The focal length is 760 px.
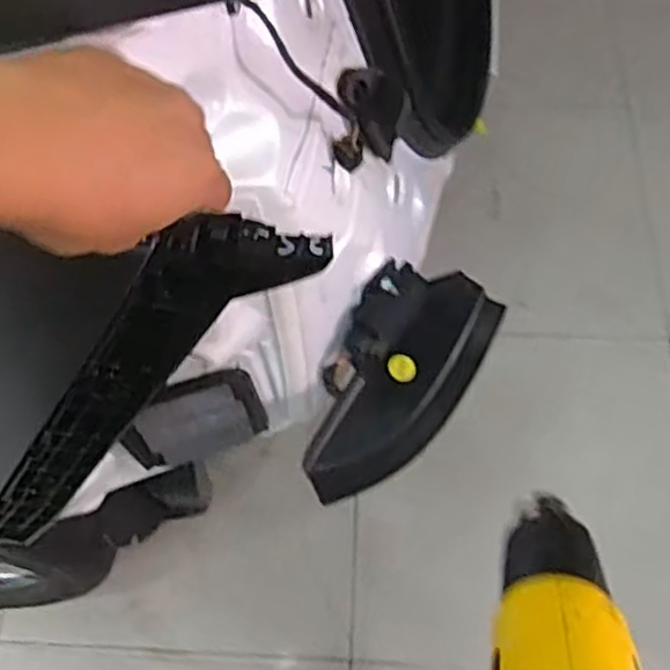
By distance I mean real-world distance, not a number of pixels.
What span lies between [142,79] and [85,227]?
6.9 cm

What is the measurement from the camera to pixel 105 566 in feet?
3.663

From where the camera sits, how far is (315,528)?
1350 mm

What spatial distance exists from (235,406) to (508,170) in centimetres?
117.7

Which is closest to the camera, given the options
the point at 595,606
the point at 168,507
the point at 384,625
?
the point at 595,606

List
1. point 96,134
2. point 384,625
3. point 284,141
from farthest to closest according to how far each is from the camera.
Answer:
point 384,625, point 284,141, point 96,134

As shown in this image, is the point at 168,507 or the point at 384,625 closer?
the point at 168,507

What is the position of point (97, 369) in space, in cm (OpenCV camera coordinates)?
(-14.8, 2.1, 47.2)

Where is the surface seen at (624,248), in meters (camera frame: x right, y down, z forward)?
(0.596, -0.180, 1.553)

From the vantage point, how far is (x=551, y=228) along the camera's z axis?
162.1cm

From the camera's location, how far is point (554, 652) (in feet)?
1.214

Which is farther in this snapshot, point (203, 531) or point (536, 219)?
point (536, 219)

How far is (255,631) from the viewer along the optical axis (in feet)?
4.280

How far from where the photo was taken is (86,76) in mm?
272

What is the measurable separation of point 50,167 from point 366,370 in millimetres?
488

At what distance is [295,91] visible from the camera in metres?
0.475

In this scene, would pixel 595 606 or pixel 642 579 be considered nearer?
pixel 595 606

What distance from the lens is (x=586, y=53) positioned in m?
1.924

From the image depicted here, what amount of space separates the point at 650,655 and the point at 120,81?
1340 millimetres

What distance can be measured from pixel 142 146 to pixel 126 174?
0.013 metres

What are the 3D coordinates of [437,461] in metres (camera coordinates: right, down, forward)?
(0.181, 0.220, 1.343)

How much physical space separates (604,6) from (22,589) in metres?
2.112

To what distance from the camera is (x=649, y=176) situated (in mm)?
1561
